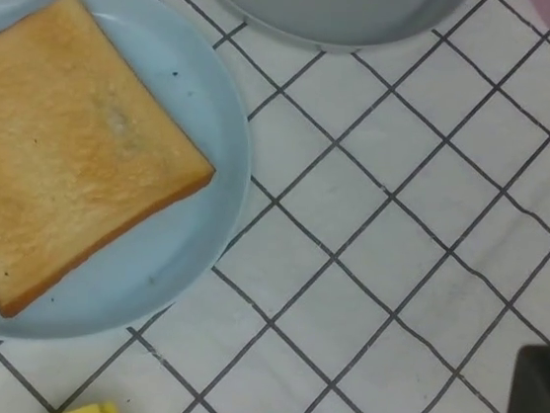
Range to point x=408, y=316? Round it. Reply in plain English.

Roughly 17 inches.

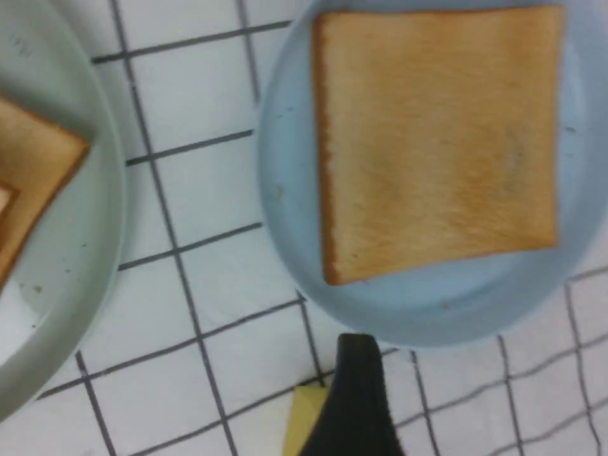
Range to point x=385, y=311? Round it. Reply in plain English.

Roughly 11 inches.

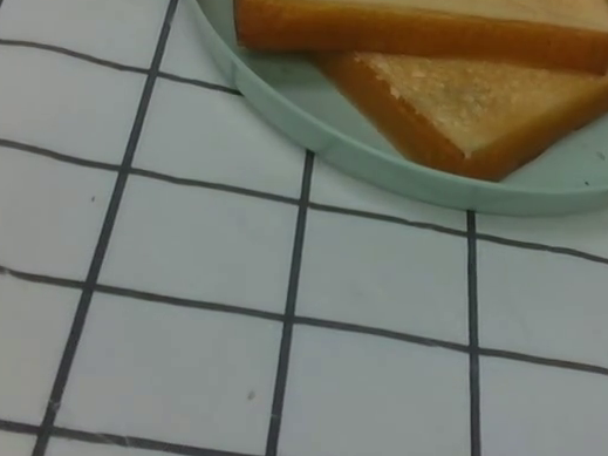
Range to point x=370, y=337? Round it. Reply in plain English.

Roughly 10 inches.

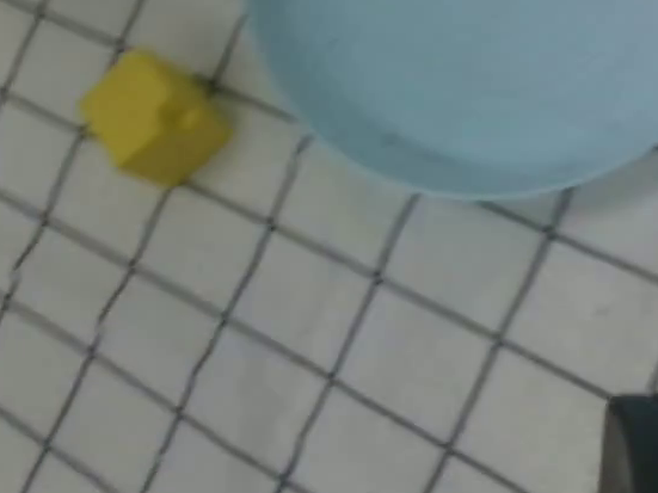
Range to point x=424, y=61? Round it. Reply in plain English.

Roughly 15 inches.

